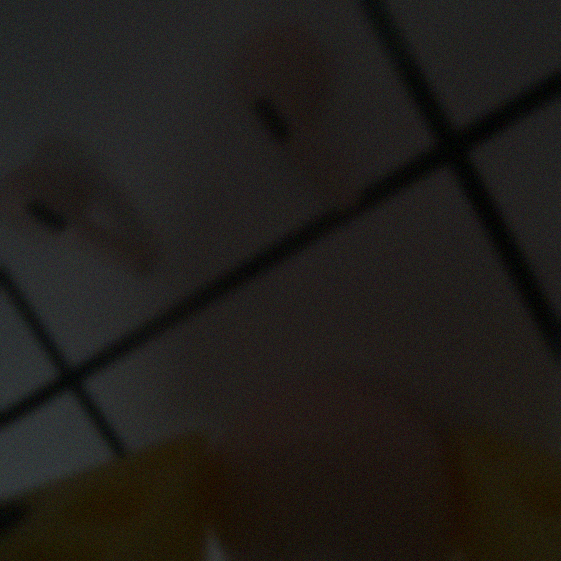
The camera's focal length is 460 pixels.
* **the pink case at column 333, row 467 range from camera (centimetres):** 7.7
